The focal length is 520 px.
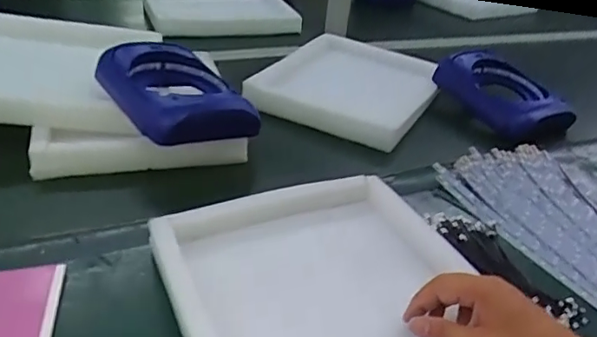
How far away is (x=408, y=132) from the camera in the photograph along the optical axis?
0.950 metres

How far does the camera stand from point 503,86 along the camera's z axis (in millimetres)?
1098

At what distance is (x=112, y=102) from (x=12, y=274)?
0.290 meters

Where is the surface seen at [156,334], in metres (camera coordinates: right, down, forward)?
(-0.136, 0.159, 0.502)

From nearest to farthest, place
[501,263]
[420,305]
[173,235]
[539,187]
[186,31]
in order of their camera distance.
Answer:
[420,305]
[173,235]
[501,263]
[539,187]
[186,31]

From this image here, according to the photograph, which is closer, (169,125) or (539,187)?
(169,125)

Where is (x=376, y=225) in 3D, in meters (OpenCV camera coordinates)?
(0.096, 0.070, 0.649)

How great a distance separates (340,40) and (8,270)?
1021 millimetres

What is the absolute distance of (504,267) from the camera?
648 mm

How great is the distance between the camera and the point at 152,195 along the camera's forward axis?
73.8cm

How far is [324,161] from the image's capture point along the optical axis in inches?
33.12

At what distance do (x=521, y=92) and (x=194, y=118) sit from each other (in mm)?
734

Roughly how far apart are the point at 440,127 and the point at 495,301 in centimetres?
63.2

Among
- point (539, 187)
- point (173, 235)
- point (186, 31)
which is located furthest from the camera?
point (186, 31)

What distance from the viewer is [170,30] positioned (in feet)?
4.506

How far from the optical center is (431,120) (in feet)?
3.304

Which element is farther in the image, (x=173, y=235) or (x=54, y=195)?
(x=54, y=195)

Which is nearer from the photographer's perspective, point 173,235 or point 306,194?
point 173,235

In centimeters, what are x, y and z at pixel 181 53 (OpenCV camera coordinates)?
(-20.3, -20.0, 91.3)

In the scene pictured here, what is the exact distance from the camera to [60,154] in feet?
2.276

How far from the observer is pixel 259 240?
0.605 metres

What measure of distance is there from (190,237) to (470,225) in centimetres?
35.1

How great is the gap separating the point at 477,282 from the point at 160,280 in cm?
32.0
